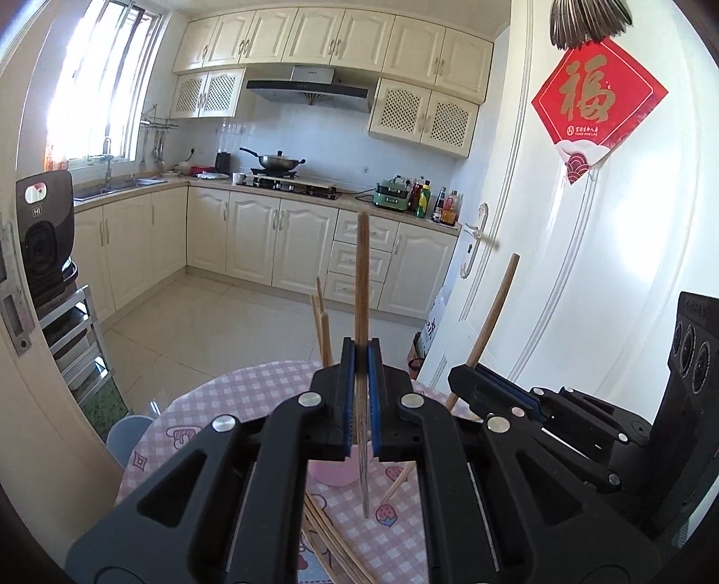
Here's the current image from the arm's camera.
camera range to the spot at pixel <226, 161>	2.082 m.
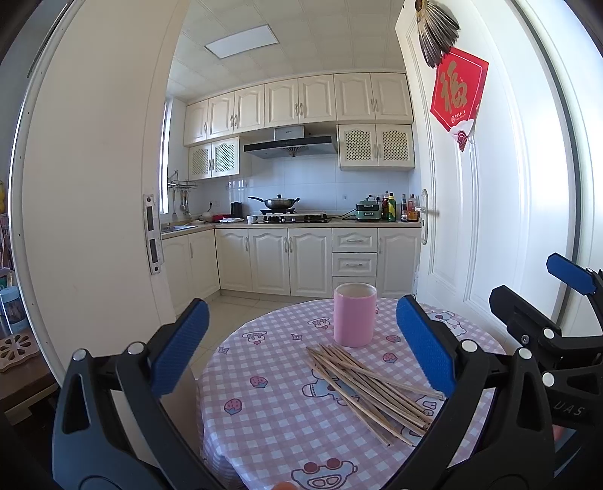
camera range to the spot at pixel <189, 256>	1.887 m.
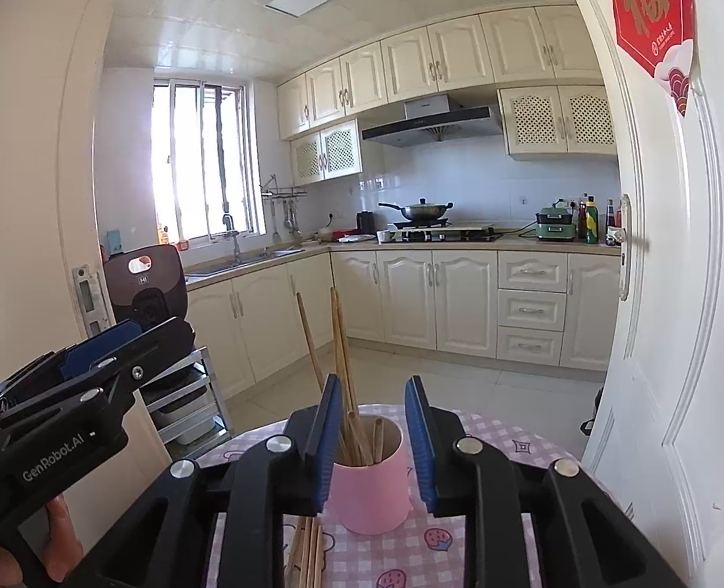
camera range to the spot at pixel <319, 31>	1.627 m.
